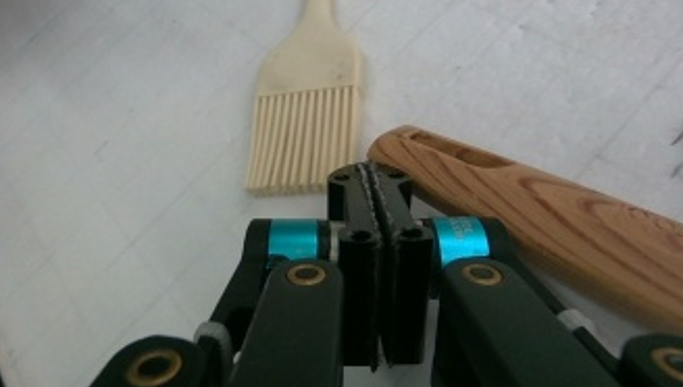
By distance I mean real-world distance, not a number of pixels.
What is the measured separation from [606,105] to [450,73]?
0.124 feet

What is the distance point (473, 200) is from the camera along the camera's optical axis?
9.5cm

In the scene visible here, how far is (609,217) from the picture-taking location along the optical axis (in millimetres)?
89

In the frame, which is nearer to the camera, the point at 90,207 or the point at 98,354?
the point at 98,354

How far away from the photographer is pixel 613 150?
0.342 feet

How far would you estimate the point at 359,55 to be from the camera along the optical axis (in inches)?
4.94

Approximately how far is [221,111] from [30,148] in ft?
0.263

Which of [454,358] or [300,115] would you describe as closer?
[454,358]

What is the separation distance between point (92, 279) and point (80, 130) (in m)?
0.059

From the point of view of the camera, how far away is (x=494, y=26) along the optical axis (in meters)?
0.126

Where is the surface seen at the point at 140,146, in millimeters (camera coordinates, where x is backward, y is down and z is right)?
(-145, -15, -66)

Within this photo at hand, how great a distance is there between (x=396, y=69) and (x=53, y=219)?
0.119 metres

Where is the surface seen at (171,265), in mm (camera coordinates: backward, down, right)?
(-124, 20, -47)

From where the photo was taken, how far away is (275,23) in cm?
15.0

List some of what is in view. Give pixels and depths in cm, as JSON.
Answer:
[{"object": "brush bristles", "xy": [309, 123], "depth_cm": 12.0}, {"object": "wooden handle", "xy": [588, 238], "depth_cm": 9.0}]

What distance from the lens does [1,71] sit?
0.186 m

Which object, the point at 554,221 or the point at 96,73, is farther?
the point at 96,73

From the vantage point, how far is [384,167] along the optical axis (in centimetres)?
10.1
